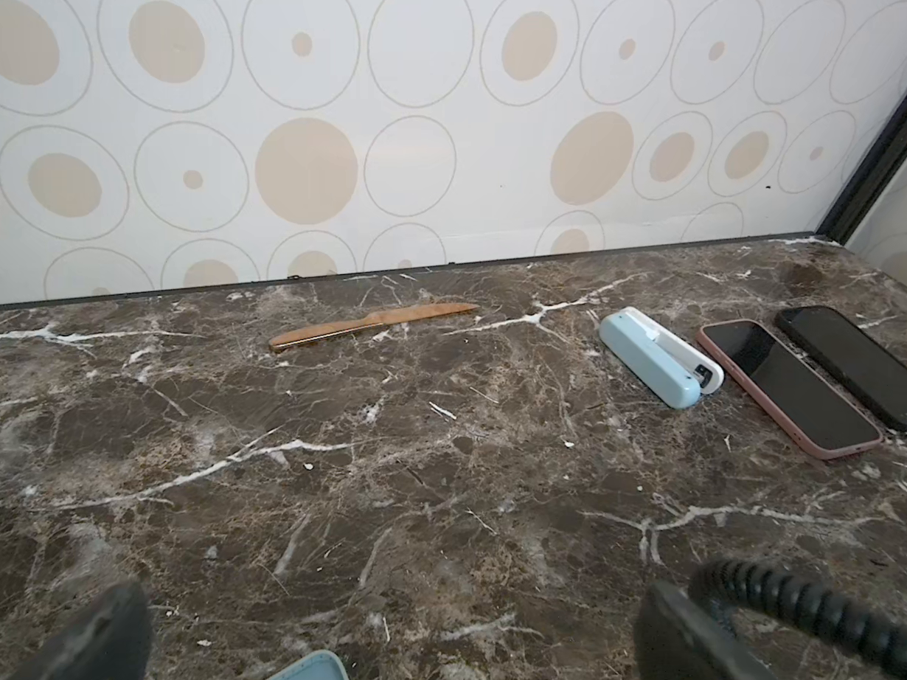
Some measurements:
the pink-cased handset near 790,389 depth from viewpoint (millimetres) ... 442
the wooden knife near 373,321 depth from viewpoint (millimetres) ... 486
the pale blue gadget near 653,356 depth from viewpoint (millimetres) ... 440
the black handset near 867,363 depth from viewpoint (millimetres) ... 477
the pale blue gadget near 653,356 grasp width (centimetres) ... 5.4
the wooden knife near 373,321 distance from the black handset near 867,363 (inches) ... 18.8
